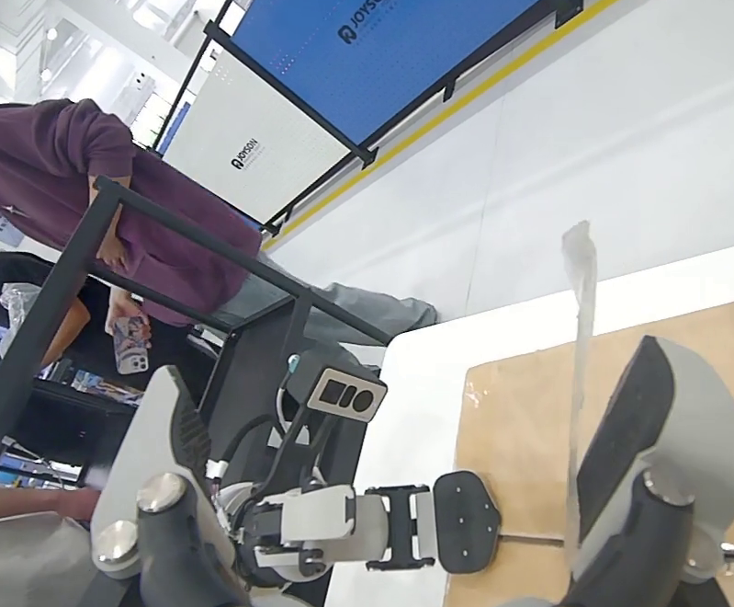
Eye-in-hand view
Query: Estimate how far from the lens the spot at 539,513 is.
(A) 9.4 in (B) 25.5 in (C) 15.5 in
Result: A
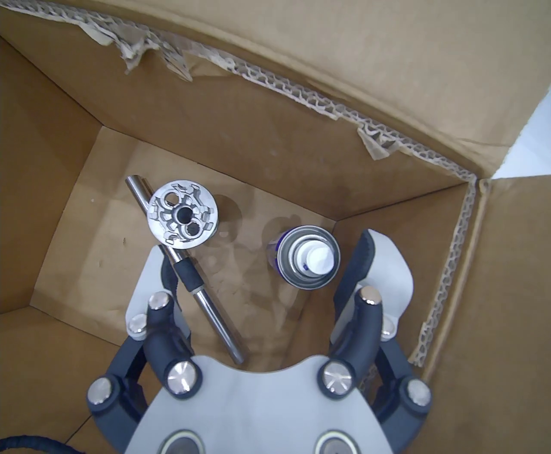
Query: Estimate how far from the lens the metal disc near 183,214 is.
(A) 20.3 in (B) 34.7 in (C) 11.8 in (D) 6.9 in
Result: D
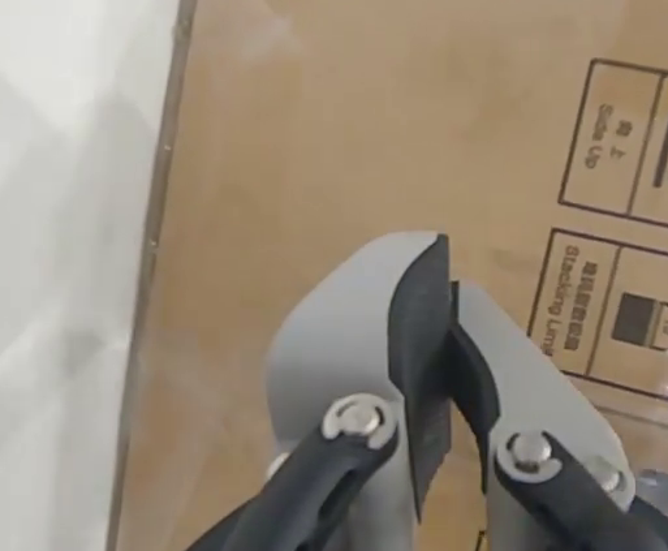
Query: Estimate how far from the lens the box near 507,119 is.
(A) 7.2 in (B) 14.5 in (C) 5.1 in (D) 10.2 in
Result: C
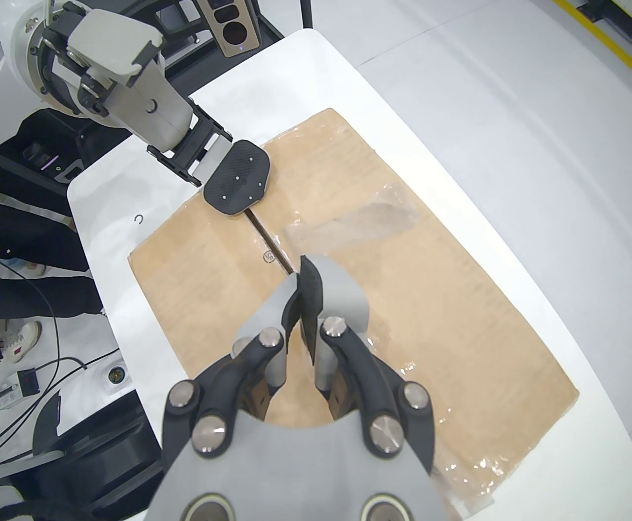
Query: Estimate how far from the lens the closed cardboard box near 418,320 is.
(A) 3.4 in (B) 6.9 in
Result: B
